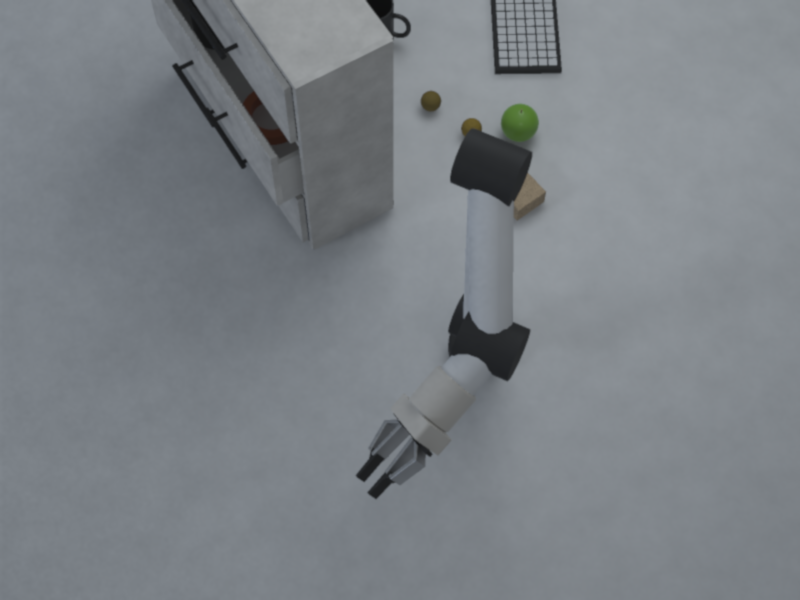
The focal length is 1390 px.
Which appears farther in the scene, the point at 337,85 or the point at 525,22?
the point at 525,22

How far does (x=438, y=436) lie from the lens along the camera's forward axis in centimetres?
188.2

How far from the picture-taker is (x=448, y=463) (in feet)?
7.678

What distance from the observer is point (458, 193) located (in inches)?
101.49

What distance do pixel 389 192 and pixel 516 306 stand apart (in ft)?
1.010

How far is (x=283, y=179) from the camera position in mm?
2304

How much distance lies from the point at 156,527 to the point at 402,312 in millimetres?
567

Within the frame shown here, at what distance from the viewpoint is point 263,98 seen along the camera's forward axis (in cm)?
223.8

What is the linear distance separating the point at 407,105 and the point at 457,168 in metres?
0.881

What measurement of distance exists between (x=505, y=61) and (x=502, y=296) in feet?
3.113

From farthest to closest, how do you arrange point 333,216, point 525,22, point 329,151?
point 525,22
point 333,216
point 329,151

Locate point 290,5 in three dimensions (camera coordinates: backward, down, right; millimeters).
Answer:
(-2145, -455, -169)

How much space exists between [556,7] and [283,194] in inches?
30.27

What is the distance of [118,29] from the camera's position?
2745 mm

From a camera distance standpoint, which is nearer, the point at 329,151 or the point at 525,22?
the point at 329,151

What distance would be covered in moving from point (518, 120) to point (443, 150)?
154 mm

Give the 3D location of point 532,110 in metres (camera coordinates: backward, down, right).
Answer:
(-2.591, -0.354, 0.247)

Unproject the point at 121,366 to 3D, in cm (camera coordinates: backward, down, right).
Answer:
(-241.9, 11.6, -48.6)

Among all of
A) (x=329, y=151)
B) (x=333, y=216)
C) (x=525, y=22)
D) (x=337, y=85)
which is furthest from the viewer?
(x=525, y=22)

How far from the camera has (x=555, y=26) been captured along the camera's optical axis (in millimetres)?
2734

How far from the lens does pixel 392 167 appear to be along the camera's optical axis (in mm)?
2436

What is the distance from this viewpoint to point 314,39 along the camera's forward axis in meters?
2.116

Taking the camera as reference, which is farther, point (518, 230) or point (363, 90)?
point (518, 230)
